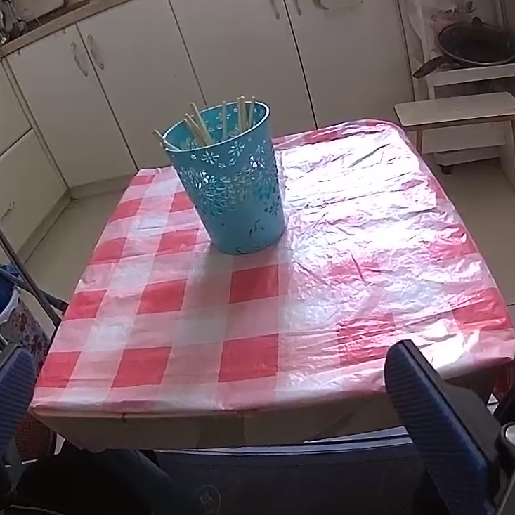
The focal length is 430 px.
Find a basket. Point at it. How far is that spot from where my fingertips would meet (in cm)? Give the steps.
Where the fingertips would meet: at (214, 347), depth ≈ 12.9 cm
Basket: at (228, 180), depth ≈ 47.6 cm
Forward = object depth - fingertip depth = 47.6 - 12.9 = 34.7 cm
Right of the fingertips ≈ 1.9 cm
Down from the fingertips ≈ -8.9 cm
Total distance = √(forward² + right² + down²) = √(34.7² + 1.9² + (-8.9)²) = 35.9 cm
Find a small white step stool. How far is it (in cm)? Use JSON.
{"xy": [416, 117], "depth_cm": 104.2}
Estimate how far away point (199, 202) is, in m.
0.512
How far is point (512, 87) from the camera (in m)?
1.045
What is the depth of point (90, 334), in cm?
49.8
